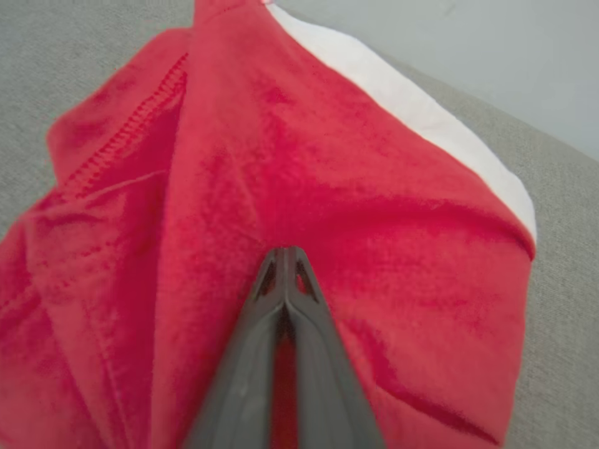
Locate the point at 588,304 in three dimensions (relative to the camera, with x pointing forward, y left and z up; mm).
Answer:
(145, -142, -39)

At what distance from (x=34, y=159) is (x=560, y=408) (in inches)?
9.83

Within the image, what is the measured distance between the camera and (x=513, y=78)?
1.161 ft

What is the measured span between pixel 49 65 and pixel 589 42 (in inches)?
17.74

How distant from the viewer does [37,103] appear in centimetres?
15.2

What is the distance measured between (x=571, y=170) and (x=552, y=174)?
23 mm

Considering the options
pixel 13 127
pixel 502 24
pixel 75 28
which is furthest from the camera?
pixel 502 24

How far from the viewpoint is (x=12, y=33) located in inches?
6.98

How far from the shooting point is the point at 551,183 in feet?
0.635

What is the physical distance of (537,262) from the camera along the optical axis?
0.153 m

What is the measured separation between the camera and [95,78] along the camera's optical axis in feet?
0.549

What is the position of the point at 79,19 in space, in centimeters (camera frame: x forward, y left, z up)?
(19.4, 13.8, 12.9)

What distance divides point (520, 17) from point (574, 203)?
0.241 metres

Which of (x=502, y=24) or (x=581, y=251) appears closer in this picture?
(x=581, y=251)

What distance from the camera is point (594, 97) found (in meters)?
0.326

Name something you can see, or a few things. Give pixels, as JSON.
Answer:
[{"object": "garment", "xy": [334, 156]}]

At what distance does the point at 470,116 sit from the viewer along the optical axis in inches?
8.66

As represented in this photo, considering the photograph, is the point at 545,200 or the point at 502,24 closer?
the point at 545,200
